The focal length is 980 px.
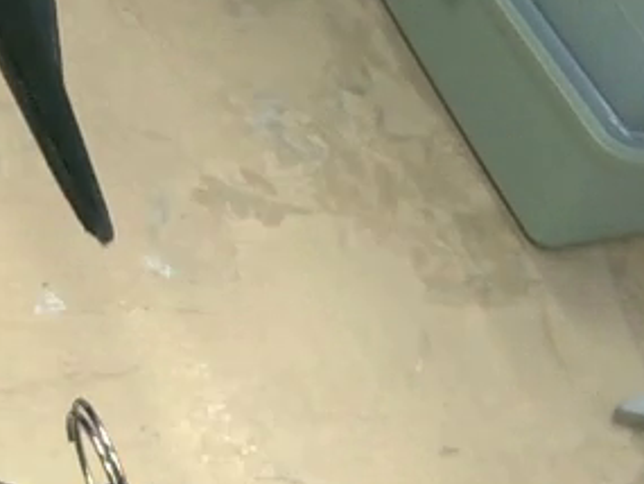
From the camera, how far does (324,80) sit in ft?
2.314

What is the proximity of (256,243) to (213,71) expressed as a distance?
14.7 cm

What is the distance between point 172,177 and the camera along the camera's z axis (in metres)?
0.613

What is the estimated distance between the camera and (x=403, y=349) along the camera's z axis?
58.2cm

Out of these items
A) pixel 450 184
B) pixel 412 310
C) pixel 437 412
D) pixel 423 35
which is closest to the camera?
pixel 437 412

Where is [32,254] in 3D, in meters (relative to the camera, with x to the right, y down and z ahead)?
(-0.167, 0.007, 0.549)

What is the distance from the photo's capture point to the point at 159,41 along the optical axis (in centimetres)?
68.6

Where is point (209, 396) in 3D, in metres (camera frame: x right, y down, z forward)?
(-0.062, 0.084, 0.527)

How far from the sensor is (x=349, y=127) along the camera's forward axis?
68.2 centimetres

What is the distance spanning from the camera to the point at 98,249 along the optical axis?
22.26 inches

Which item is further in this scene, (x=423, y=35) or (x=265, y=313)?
(x=423, y=35)

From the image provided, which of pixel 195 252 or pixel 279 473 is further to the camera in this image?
pixel 195 252

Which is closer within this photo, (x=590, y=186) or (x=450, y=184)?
(x=590, y=186)

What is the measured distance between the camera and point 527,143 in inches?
24.97

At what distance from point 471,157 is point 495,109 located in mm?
48

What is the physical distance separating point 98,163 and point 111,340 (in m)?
0.129

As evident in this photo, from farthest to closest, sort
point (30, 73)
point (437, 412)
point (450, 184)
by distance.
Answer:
point (450, 184) → point (437, 412) → point (30, 73)

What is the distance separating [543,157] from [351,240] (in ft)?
0.403

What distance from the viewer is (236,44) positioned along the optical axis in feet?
2.310

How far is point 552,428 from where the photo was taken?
580 mm

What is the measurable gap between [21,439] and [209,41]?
1.096 ft

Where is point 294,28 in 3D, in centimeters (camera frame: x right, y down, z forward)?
(-2.3, -15.5, 73.2)

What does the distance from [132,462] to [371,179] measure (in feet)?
0.855
